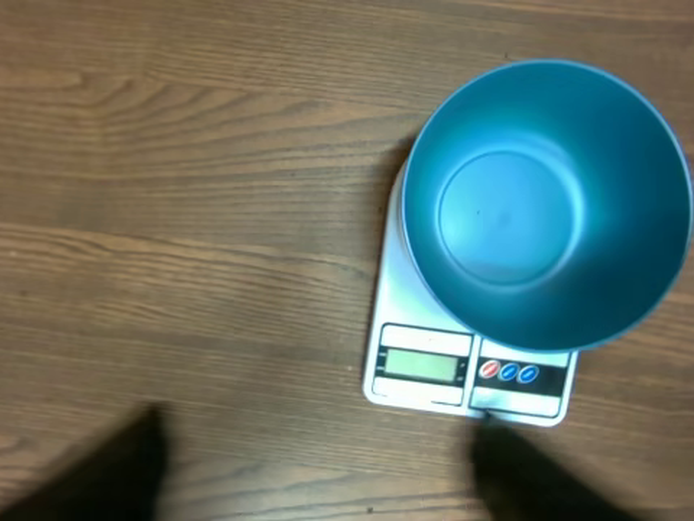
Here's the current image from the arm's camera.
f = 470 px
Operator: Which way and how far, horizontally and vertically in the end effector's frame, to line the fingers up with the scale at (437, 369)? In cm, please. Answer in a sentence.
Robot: In the tool frame, pointing the fingers straight at the scale at (437, 369) calls for a shift of 8.0 centimetres to the right and 15.2 centimetres down.
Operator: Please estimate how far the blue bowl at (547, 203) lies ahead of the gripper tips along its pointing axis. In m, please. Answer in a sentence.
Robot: Only counting the approach direction, the blue bowl at (547, 203) is forward of the fingertip plane by 0.242 metres.
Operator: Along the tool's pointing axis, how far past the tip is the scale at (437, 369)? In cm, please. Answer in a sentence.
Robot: The forward offset of the scale at (437, 369) from the gripper's fingertips along the gripper's axis is 20.5 centimetres.
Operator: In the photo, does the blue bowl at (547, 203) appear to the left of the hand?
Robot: No.
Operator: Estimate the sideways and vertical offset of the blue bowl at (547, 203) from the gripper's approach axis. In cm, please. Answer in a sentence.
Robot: The sideways and vertical offset from the gripper's axis to the blue bowl at (547, 203) is 15.3 centimetres to the right and 3.6 centimetres down.
